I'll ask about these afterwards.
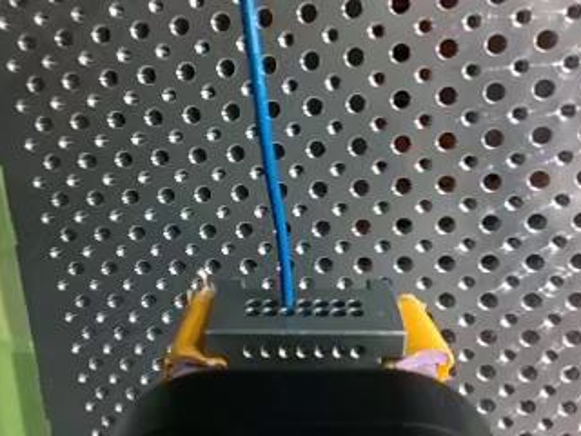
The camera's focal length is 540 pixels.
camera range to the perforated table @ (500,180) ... 25.4 centimetres
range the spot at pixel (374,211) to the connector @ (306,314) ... 15.7 centimetres
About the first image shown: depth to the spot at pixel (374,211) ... 26.7 centimetres
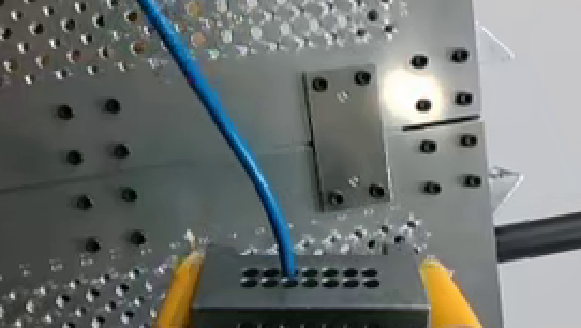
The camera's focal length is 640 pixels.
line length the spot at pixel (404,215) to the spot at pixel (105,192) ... 21.0 centimetres
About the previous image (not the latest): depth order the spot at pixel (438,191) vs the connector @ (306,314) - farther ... The spot at pixel (438,191)
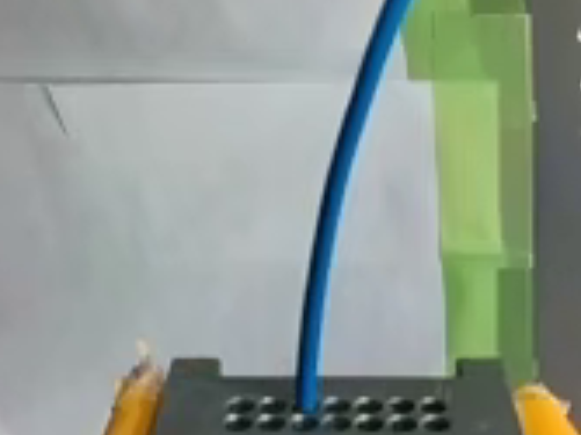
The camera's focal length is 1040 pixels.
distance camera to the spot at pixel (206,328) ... 55.7 centimetres
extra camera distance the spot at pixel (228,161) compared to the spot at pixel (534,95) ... 6.7 centimetres
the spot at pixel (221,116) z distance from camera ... 49.3 centimetres
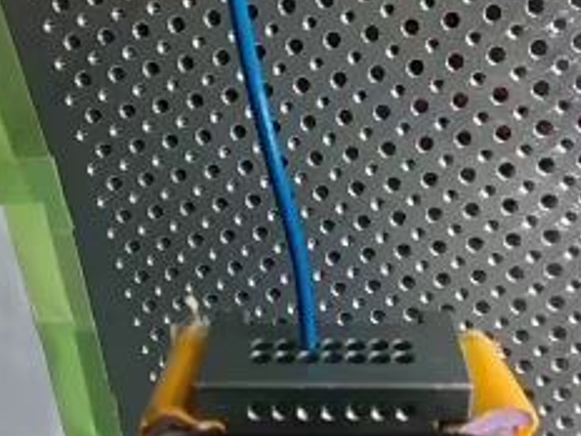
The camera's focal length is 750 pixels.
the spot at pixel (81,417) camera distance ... 51.3 centimetres
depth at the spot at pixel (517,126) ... 38.6 centimetres
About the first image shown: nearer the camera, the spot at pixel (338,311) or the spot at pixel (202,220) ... The spot at pixel (338,311)
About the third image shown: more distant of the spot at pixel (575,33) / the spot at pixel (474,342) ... The spot at pixel (474,342)
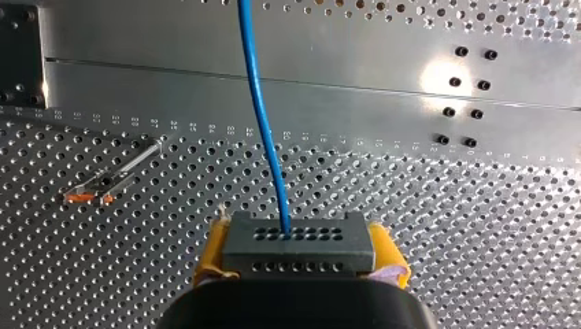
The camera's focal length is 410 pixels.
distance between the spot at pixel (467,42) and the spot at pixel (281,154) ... 21.9 centimetres
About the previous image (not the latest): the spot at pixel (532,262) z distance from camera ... 41.2 centimetres
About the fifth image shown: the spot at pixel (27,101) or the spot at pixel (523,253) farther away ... The spot at pixel (523,253)
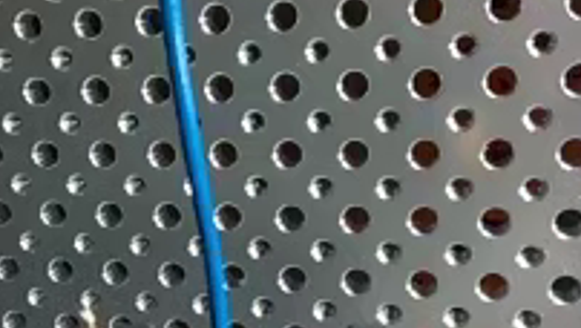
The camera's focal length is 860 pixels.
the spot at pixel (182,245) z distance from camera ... 27.6 centimetres
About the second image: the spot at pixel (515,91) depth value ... 49.0 centimetres
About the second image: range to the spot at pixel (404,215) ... 46.5 centimetres
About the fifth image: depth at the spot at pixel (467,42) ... 41.3 centimetres
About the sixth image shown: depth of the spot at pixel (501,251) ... 25.7 centimetres
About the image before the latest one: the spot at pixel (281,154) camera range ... 44.7 centimetres
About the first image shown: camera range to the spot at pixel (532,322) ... 26.9 centimetres
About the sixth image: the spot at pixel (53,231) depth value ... 28.4 centimetres
